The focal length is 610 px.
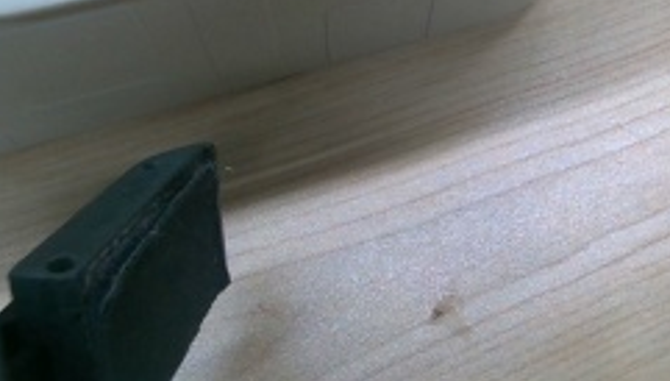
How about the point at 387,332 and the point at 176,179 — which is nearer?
the point at 176,179

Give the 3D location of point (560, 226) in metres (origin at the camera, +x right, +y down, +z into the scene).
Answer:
(0.051, 0.008, 0.132)

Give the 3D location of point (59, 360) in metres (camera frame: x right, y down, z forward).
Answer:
(-0.028, 0.018, 0.068)

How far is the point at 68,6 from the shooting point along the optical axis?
92mm

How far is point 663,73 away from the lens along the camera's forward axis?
145mm

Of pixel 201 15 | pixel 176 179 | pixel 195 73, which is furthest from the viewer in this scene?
pixel 195 73

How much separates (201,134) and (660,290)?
0.109 meters

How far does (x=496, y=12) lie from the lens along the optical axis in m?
0.143

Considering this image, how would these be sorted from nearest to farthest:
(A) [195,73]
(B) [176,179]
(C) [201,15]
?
1. (B) [176,179]
2. (C) [201,15]
3. (A) [195,73]

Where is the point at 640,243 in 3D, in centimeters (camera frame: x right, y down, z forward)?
(6.8, 1.2, 13.0)

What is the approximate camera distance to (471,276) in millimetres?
129

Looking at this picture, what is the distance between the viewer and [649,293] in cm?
12.6

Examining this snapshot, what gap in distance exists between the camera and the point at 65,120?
5.30 inches

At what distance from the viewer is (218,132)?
0.145 metres

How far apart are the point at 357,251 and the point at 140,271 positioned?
0.063 m

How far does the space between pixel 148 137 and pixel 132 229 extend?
0.074 metres

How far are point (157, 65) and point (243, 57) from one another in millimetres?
17

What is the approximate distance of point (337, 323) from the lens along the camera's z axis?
0.127 m

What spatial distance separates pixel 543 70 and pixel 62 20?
0.107 meters

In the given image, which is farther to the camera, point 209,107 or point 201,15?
point 209,107

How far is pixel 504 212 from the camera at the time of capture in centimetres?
13.4

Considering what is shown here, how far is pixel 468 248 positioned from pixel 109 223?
0.261ft
